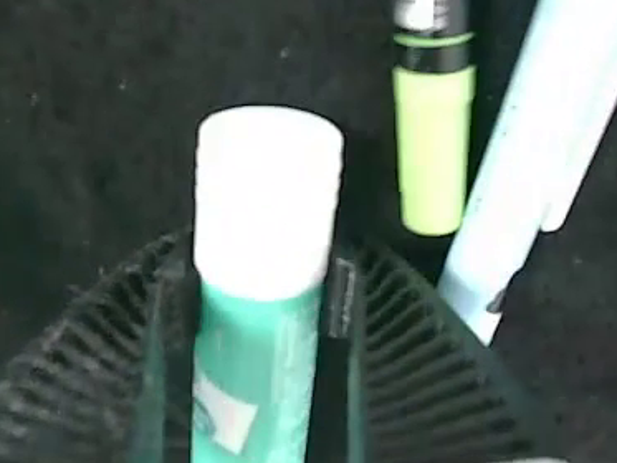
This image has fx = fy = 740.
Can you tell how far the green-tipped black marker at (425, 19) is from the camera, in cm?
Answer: 9.9cm
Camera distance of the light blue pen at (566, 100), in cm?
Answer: 10.1cm
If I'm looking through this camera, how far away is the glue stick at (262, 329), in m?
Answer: 0.117m
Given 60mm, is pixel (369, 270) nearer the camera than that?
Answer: no
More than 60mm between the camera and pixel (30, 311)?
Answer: yes
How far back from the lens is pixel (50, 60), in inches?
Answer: 4.2in
